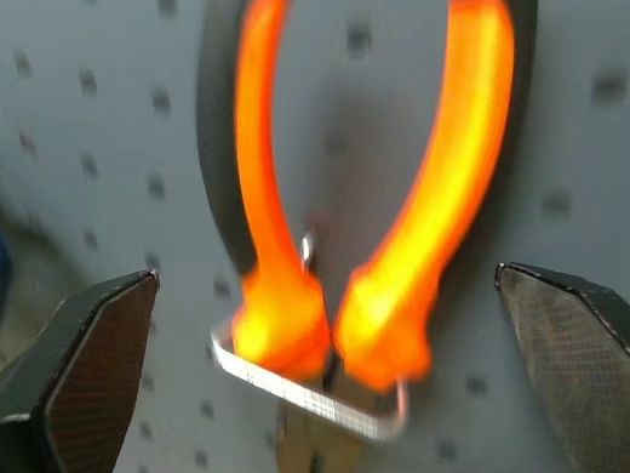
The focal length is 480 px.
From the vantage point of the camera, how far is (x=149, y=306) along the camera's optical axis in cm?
9.2

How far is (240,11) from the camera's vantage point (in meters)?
0.079

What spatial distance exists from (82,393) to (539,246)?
96 millimetres

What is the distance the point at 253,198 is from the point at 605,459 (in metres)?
0.072

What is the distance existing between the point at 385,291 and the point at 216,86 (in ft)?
0.167

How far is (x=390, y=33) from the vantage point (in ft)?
0.338

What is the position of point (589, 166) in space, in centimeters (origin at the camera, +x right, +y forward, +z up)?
(5.7, 10.2, 1.4)

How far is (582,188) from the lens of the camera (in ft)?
0.342

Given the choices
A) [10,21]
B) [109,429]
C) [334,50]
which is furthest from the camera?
[10,21]

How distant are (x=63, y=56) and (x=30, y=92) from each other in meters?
0.018

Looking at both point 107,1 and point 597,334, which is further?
point 107,1

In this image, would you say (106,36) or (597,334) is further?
(106,36)

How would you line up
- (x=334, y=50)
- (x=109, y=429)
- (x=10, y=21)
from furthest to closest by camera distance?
(x=10, y=21) > (x=334, y=50) > (x=109, y=429)

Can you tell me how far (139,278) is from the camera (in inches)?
3.52

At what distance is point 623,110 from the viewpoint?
97 millimetres

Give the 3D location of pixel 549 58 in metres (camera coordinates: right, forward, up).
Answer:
(0.046, 0.097, 0.035)

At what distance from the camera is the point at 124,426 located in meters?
0.079

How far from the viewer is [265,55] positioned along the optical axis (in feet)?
0.275

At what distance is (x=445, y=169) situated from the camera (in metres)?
0.090

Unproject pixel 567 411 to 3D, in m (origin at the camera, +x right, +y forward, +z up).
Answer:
(0.042, 0.082, -0.029)

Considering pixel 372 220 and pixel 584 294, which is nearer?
pixel 584 294

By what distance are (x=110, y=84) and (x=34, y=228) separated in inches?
2.43
